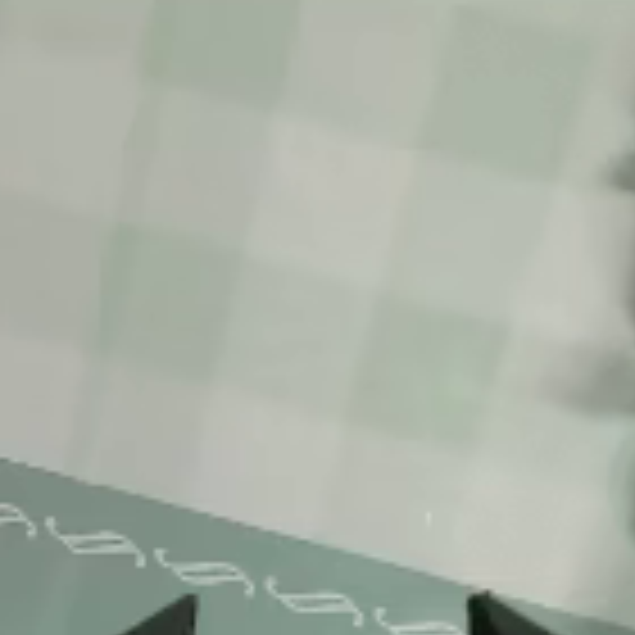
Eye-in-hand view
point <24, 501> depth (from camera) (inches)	13
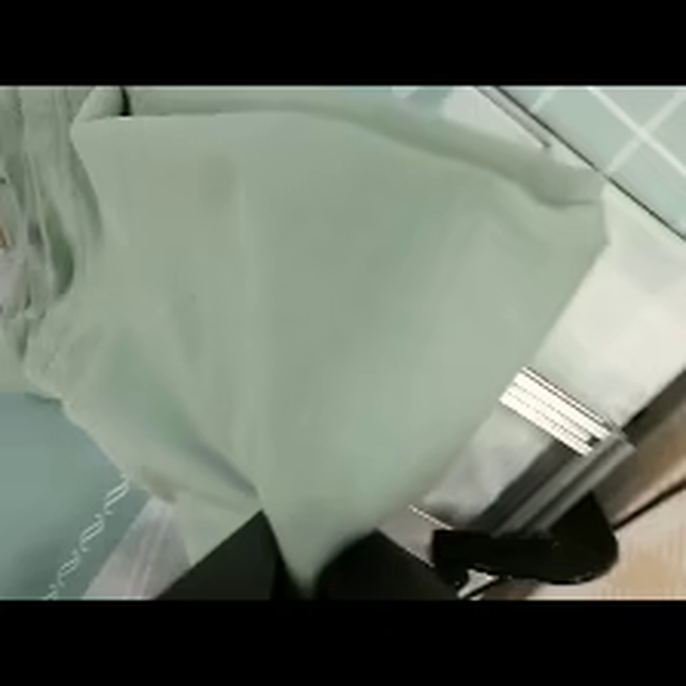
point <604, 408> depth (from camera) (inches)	16
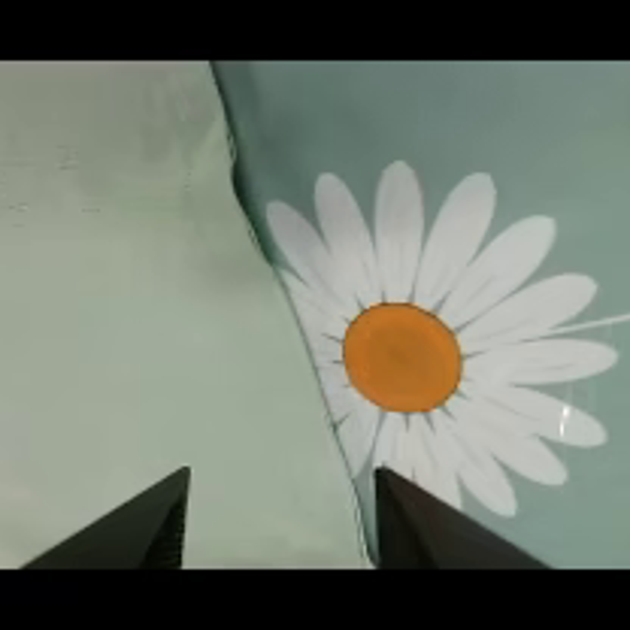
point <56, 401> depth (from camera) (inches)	12
